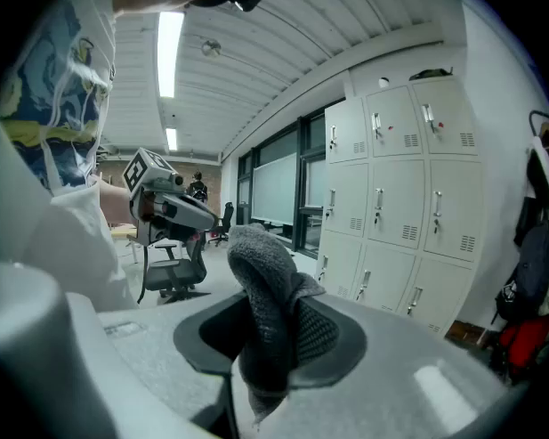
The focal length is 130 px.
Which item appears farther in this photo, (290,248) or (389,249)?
(290,248)

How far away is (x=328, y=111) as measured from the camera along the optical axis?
0.798m

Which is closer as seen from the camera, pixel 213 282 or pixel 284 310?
pixel 284 310

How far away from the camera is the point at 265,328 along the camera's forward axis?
7.6 cm

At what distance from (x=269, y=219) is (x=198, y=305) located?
288.6 cm

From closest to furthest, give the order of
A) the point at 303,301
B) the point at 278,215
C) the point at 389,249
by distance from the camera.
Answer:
the point at 303,301, the point at 389,249, the point at 278,215

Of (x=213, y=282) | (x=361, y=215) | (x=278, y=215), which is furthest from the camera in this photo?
(x=278, y=215)

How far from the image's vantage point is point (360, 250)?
686mm

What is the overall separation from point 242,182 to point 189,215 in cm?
418.6

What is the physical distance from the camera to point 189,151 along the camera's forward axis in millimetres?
3951

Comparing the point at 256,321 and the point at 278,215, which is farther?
the point at 278,215

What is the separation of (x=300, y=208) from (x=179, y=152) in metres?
4.647

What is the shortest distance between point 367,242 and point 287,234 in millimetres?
2169

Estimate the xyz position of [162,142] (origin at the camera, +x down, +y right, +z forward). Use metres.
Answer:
(-2.251, -3.263, 2.904)

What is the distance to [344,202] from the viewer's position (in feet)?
2.527

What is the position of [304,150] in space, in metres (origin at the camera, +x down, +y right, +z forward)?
(-1.082, 0.479, 1.959)

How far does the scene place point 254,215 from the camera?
3.491m

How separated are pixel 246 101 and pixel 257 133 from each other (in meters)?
0.755

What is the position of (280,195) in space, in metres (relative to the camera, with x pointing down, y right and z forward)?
(-0.469, 0.122, 2.585)

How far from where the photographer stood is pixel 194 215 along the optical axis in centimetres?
16.7

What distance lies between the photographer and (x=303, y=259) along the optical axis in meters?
1.903

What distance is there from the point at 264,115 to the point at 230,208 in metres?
2.497

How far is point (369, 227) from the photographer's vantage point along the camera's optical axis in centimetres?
64.5
